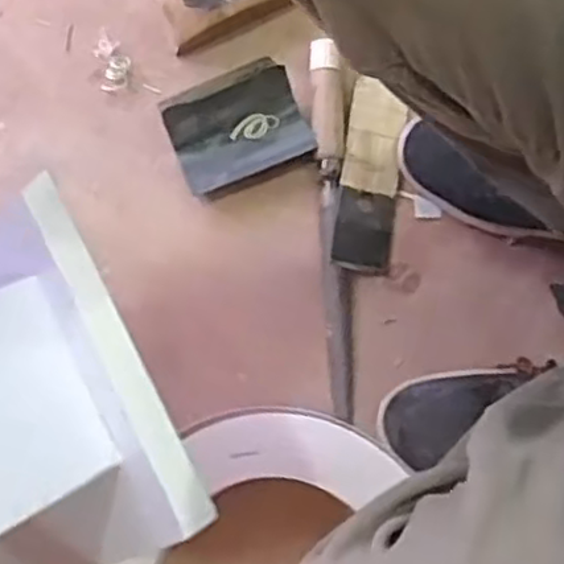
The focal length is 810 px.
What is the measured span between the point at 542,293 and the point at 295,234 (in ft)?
0.68

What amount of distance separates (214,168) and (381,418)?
24.5 centimetres

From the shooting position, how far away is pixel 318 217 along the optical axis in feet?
2.29

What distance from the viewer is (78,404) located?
426mm

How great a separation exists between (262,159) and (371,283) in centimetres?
14.1

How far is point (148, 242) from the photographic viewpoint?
695 millimetres

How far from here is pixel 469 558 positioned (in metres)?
0.25

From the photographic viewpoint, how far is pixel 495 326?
699 mm

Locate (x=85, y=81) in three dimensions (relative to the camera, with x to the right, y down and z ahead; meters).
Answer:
(-0.179, -0.181, 0.710)

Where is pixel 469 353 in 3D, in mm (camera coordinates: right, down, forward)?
(153, 54, 702)

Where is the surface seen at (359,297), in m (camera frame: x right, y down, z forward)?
(0.065, 0.010, 0.707)

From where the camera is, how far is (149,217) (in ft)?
2.29

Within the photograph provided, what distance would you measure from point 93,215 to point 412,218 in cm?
27.6

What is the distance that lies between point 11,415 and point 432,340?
392 mm

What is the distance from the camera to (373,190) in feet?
2.30

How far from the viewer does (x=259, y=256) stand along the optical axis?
0.70 meters

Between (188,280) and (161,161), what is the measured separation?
4.20 inches

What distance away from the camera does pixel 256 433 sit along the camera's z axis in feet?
2.19
